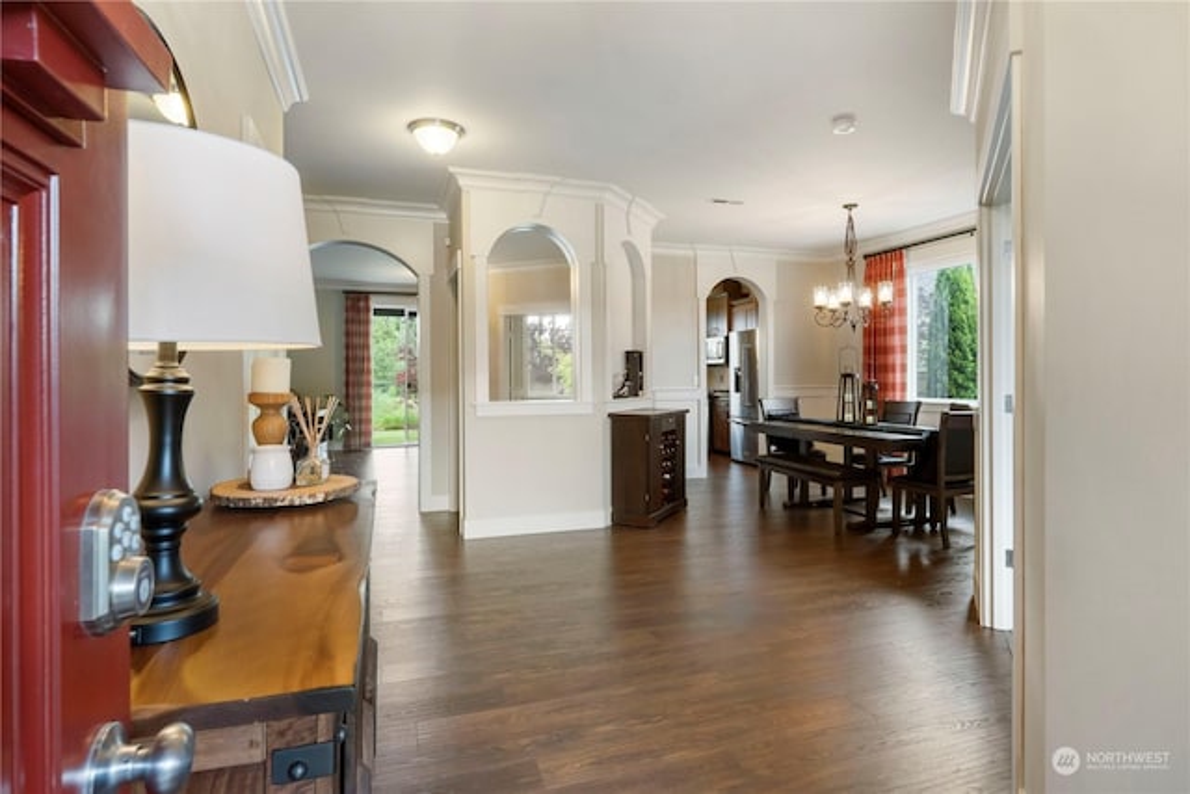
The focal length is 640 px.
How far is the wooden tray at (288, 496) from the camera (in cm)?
158.4
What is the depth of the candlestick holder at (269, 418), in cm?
159.4
